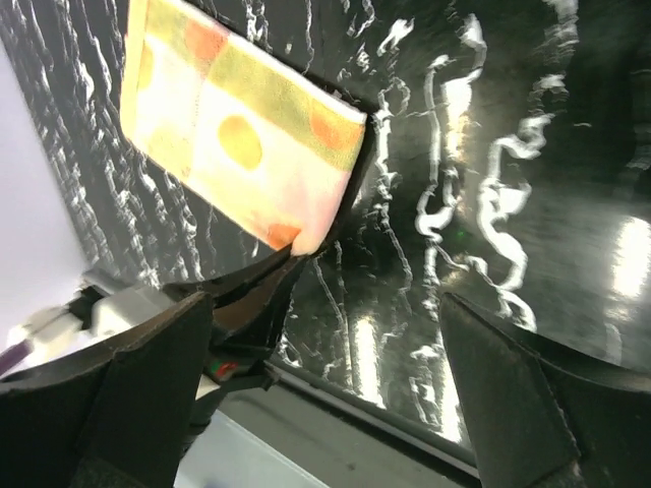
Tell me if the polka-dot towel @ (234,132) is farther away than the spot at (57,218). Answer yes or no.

No.

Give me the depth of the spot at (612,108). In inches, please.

6.7 in.

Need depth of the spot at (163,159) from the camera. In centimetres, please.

37.2 cm.

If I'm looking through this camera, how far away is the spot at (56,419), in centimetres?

6.3 cm.

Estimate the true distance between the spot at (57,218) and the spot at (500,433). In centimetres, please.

81.0 cm.

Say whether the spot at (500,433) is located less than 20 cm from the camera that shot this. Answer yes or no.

Yes.

